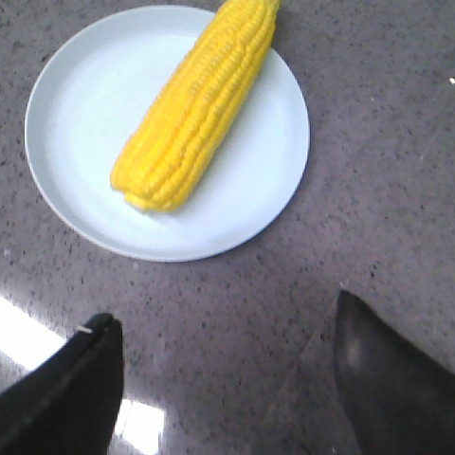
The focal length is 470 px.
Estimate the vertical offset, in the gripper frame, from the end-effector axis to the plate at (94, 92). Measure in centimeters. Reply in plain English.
The TCP, moving up or down in the gripper's own frame to center on the plate at (94, 92), needs to go 3.7 cm up.
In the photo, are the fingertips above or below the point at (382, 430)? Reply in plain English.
In the photo, the fingertips are above the point at (382, 430).
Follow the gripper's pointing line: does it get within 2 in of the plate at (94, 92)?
no
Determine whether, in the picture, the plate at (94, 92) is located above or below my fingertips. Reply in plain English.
The plate at (94, 92) appears above the fingertips in the picture.
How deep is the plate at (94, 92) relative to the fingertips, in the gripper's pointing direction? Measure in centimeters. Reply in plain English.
The along-axis distance from the fingertips to the plate at (94, 92) works out to 23.8 cm.
